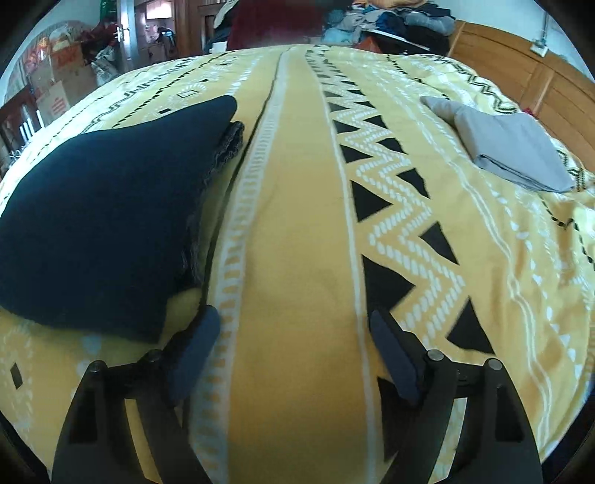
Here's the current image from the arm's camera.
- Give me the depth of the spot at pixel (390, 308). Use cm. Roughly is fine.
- Approximately 12 cm
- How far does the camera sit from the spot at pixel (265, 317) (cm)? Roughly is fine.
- Approximately 11 cm
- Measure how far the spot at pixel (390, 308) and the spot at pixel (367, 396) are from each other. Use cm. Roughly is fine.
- Approximately 5 cm
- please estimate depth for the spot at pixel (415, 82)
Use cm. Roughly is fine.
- Approximately 51 cm
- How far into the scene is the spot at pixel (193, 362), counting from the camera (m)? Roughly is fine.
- Approximately 0.07 m
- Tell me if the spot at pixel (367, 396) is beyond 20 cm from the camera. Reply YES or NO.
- NO
